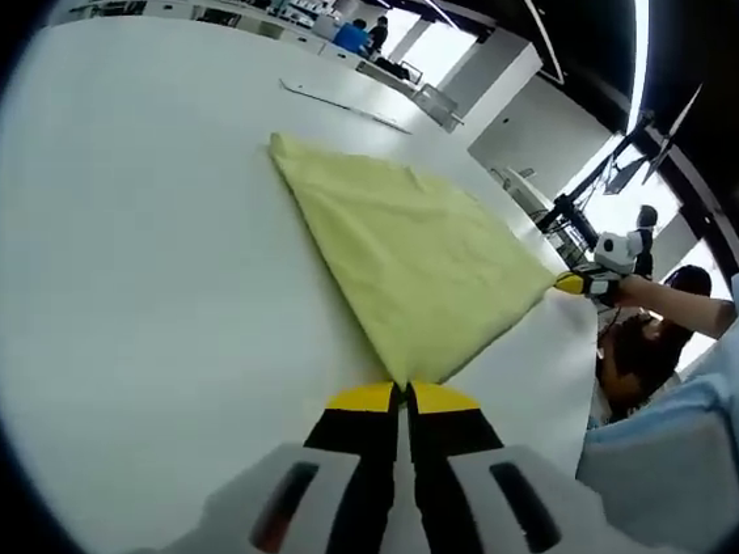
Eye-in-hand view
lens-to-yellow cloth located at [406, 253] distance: 20.0 cm
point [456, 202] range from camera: 33.7 cm
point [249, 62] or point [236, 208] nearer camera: point [236, 208]
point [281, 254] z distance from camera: 14.4 cm
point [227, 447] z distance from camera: 7.4 cm
